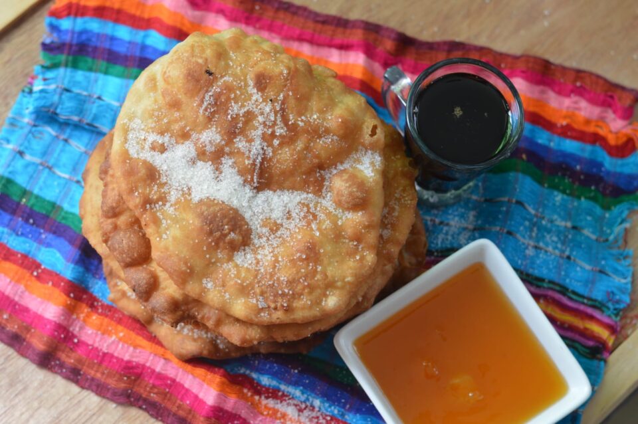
Operator: I want to know how far the dark syrup in pitcher at (462, 118) is from the camera. Tell me briefly.
Robot: Maybe 47.9 cm.
Operator: Next: depth of the spot at pixel (322, 19) minus depth of the spot at pixel (226, 278). Tell me briefly.
Robot: The spot at pixel (322, 19) is farther by 13.5 cm.
Operator: What is the true 3D distance from the spot at pixel (374, 173) to the dark syrup in pitcher at (462, 118)? Tell me briefly.
Robot: About 7.4 cm apart.
Operator: So how far away from us is the spot at pixel (374, 173) in this picture? Tell me briefly.
Robot: Around 43.6 cm.
